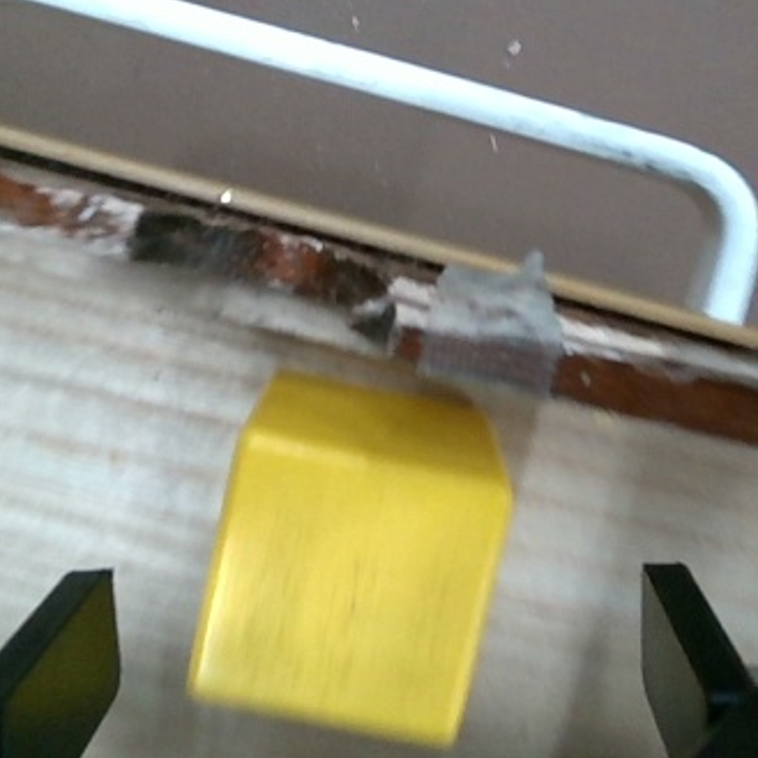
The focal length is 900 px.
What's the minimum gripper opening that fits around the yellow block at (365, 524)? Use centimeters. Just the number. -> 4.7
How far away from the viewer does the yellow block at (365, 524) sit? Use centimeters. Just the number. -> 15.0
